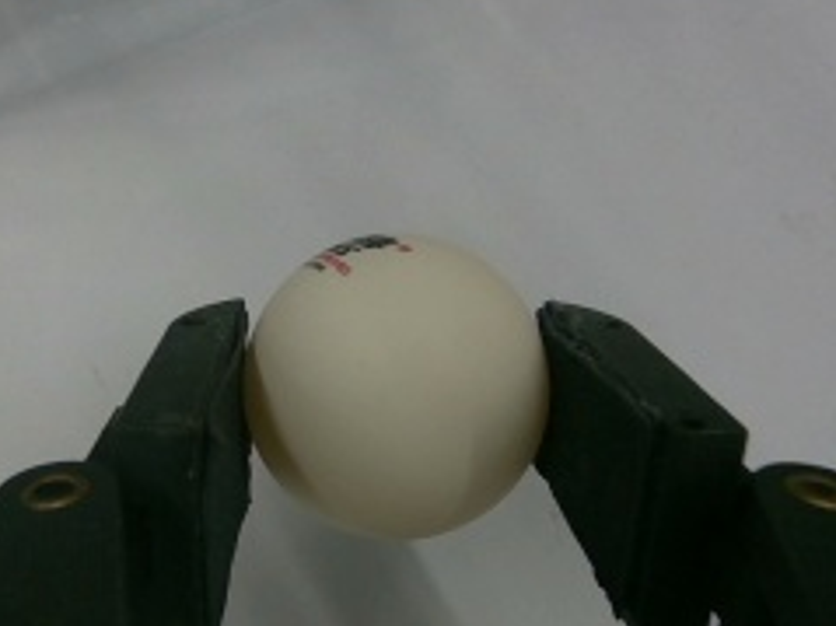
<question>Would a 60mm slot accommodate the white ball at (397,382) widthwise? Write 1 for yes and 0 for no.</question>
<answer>1</answer>
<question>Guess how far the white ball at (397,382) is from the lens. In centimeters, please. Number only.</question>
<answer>7.2</answer>
